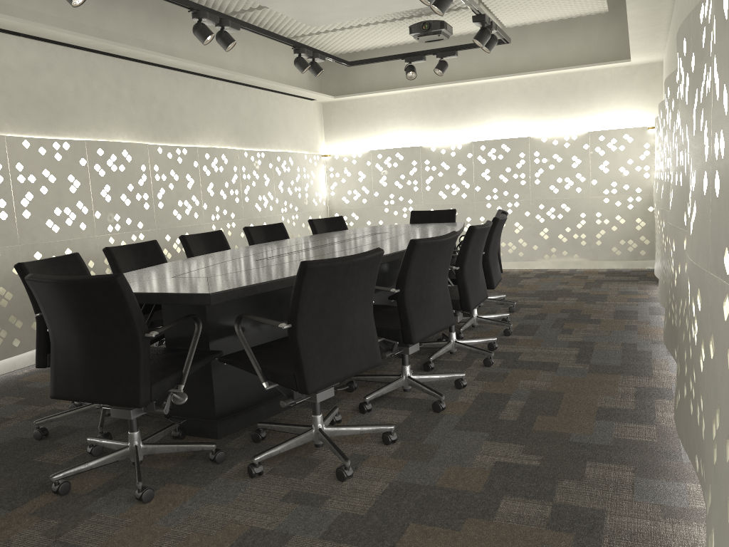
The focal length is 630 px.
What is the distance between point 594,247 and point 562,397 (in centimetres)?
401

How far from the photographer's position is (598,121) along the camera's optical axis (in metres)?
6.40

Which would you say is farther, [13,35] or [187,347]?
[13,35]

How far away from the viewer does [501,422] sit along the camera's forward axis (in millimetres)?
2569

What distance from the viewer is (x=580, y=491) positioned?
1.97 metres

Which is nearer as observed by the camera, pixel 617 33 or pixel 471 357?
pixel 471 357

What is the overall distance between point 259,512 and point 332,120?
617cm

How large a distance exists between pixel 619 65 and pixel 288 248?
4302mm

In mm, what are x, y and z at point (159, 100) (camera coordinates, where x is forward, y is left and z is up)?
(5014, 1631, 1377)

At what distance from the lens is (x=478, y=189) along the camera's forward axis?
699cm

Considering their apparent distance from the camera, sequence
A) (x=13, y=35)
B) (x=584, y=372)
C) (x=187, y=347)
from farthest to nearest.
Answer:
(x=13, y=35), (x=584, y=372), (x=187, y=347)

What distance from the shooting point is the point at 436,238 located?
106 inches

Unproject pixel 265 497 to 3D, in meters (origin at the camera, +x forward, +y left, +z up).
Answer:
(2.05, 0.32, -0.73)

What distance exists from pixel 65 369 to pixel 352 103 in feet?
19.1

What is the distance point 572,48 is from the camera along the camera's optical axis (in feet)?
21.0

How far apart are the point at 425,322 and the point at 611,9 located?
496cm

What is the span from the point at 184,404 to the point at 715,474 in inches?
78.8

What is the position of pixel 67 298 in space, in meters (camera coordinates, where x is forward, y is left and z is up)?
(2.04, 0.96, -0.08)

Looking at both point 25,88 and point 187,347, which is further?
point 25,88

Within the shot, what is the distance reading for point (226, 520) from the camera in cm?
192

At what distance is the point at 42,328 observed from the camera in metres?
2.61

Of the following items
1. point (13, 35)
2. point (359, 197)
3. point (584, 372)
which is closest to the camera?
point (584, 372)

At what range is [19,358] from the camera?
3.89 meters
